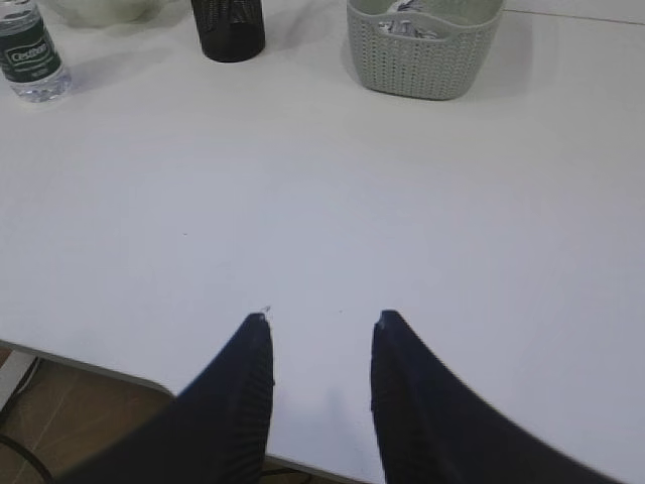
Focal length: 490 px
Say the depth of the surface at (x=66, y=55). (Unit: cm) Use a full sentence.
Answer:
In this image, the depth of the surface at (x=66, y=55) is roughly 61.3 cm.
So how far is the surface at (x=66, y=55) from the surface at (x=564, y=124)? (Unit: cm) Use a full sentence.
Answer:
The surface at (x=564, y=124) lies at a distance from the surface at (x=66, y=55) of about 58.0 cm.
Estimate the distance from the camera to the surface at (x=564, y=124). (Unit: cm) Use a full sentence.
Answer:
The z-distance from the camera to the surface at (x=564, y=124) is 50.0 cm.
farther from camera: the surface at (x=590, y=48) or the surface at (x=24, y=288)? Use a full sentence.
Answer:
Of the surface at (x=590, y=48) and the surface at (x=24, y=288), the camera is farther from the surface at (x=590, y=48).
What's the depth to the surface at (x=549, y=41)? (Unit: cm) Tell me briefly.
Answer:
The depth at the surface at (x=549, y=41) is 59.4 cm.
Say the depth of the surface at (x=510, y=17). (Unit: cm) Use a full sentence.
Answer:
The surface at (x=510, y=17) lies at roughly 63.1 cm from the camera.
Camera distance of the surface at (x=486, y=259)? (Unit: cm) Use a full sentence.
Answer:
The z-distance from the camera to the surface at (x=486, y=259) is 39.9 cm.
